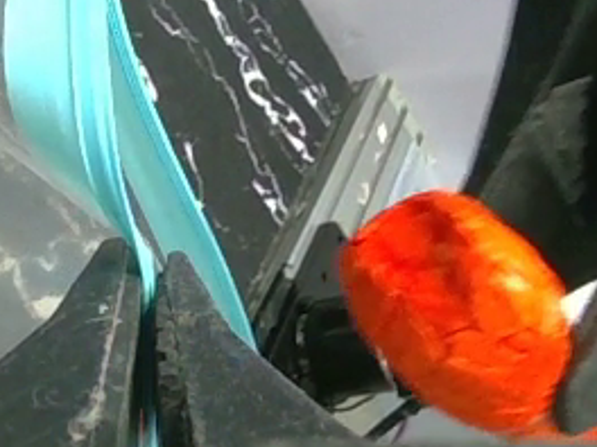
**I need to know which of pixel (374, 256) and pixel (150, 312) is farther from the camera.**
pixel (374, 256)

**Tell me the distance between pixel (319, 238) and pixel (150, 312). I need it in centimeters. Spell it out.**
fifty-six centimetres

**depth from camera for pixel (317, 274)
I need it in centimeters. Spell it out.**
sixty-six centimetres

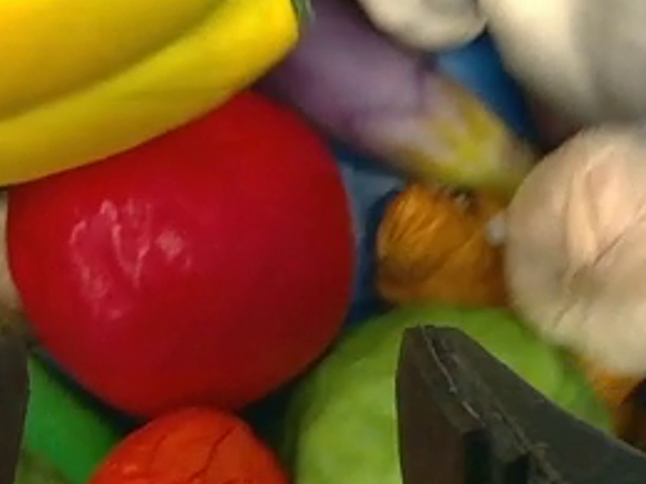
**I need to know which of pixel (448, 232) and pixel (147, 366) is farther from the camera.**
pixel (448, 232)

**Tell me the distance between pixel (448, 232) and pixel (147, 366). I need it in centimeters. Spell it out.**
eight centimetres

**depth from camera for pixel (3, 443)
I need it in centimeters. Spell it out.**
thirteen centimetres

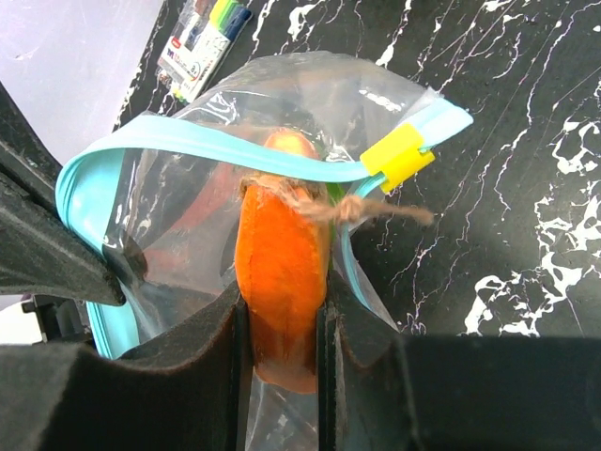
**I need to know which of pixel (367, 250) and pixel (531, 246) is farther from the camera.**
pixel (367, 250)

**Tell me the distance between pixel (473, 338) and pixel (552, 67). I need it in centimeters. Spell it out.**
thirty-six centimetres

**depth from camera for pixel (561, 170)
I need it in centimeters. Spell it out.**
thirty centimetres

